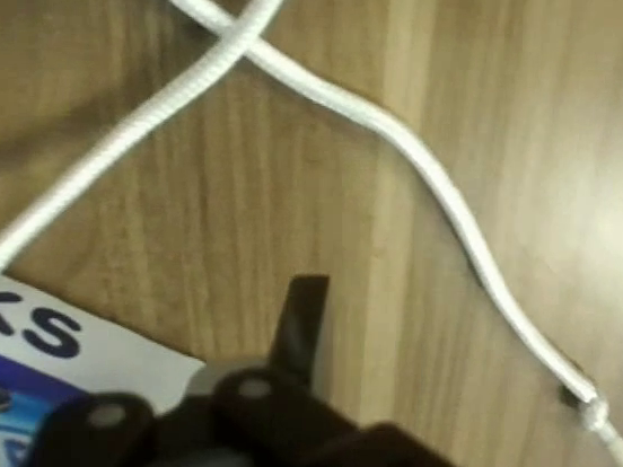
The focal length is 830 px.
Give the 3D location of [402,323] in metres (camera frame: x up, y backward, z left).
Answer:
(-0.028, -0.255, -0.028)

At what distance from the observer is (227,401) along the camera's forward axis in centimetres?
11.5

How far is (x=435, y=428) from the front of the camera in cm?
27.4

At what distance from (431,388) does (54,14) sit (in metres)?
0.156

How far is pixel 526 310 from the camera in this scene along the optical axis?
10.02 inches

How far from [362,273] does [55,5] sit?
0.110 metres

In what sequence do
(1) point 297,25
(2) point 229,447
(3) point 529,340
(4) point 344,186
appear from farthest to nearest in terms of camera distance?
(3) point 529,340
(4) point 344,186
(1) point 297,25
(2) point 229,447

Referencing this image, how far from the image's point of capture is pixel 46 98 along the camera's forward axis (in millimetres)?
220

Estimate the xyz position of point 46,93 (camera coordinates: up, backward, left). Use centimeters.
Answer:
(3.6, -21.9, 6.7)

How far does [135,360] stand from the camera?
0.801 feet

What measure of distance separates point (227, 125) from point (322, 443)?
0.460ft

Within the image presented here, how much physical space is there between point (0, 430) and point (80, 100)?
83mm

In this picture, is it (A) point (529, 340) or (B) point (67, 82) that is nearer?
(B) point (67, 82)

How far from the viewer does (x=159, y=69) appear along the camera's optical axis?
0.713ft

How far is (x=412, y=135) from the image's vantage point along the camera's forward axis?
0.224 m

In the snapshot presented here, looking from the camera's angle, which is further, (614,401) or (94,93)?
(614,401)

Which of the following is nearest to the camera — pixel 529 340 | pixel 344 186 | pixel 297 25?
pixel 297 25

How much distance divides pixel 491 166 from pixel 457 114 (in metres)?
0.019

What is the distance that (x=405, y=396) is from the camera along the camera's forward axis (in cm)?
26.8

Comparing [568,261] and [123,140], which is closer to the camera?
[123,140]

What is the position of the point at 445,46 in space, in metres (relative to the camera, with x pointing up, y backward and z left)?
(0.050, -0.218, -0.036)

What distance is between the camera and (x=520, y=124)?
0.228 m

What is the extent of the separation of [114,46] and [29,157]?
3.8cm
